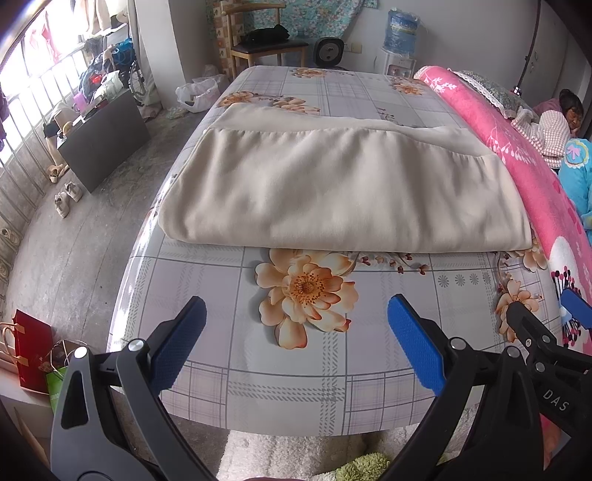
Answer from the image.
> Pixel x=249, y=175: more than 600 millimeters from the lens or not?
A. No B. Yes
A
> Tell me how far into the scene pixel x=429, y=267 sits, measured from the camera.
A. 209 millimeters B. 472 millimeters C. 709 millimeters D. 314 millimeters
A
> For the log: distance between pixel x=174, y=225 and pixel x=487, y=306?
A. 82 millimeters B. 354 millimeters C. 40 millimeters D. 171 millimeters
B
> Give me the depth of pixel x=487, y=306.
A. 330 millimeters B. 180 millimeters
B
> Which one is more in the foreground, pixel x=174, y=225 or pixel x=282, y=388?
A. pixel x=282, y=388 B. pixel x=174, y=225
A
